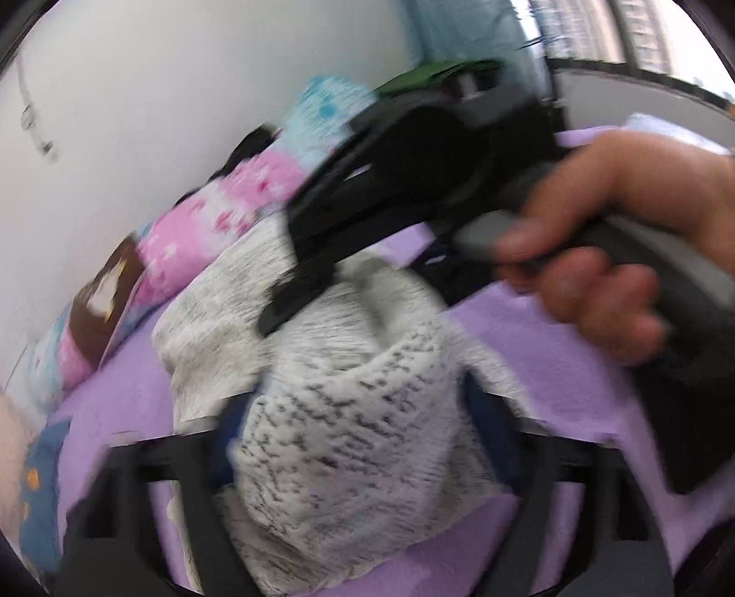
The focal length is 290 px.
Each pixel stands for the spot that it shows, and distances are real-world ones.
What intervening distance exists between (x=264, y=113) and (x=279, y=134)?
0.221 meters

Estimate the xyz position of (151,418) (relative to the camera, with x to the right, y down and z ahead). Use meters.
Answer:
(-0.400, 0.222, 0.386)

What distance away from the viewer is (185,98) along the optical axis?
0.727 metres

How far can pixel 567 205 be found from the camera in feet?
0.238

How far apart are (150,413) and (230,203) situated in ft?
1.910

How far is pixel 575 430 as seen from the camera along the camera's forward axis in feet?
0.551

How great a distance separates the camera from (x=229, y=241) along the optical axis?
69.2cm

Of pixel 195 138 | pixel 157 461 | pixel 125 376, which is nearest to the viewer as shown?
pixel 157 461

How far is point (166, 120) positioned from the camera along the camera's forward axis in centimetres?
73.7

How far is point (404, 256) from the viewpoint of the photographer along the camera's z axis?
40.4 centimetres

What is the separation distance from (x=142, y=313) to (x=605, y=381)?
3.429ft

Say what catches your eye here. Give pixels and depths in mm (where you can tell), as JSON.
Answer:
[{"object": "window", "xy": [626, 38]}, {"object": "purple bed sheet", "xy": [532, 350], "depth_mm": 237}]

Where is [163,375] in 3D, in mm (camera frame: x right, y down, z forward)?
(-420, 157, 466)

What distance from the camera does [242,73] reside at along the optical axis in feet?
2.536

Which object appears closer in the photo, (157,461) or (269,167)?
(157,461)

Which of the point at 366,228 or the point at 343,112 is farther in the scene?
the point at 343,112

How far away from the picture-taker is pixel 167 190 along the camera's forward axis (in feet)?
2.887

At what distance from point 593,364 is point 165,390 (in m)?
0.644
